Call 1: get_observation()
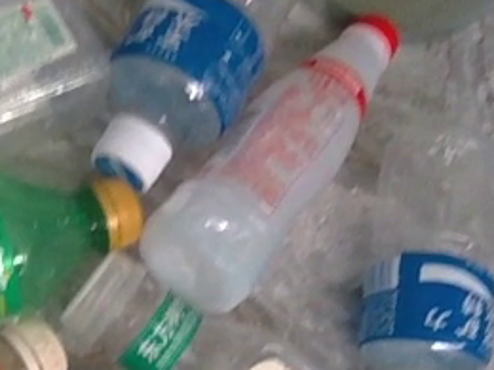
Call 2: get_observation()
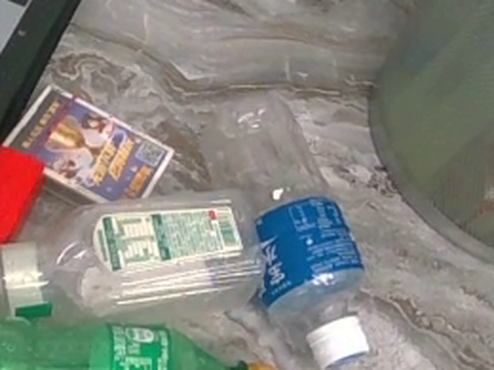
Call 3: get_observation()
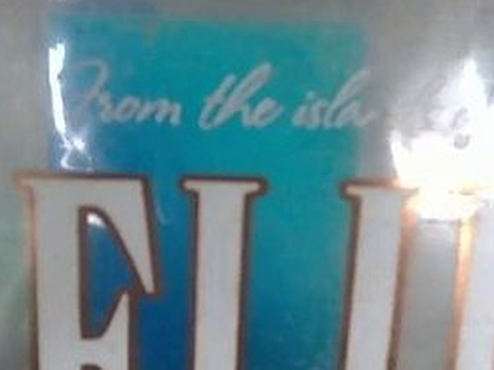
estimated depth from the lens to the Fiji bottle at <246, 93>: 0.06 m
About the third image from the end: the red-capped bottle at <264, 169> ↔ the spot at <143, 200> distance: 0.06 m
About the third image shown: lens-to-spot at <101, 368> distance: 0.05 m
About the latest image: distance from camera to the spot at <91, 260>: 0.05 m
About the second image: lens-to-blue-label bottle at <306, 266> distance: 0.40 m
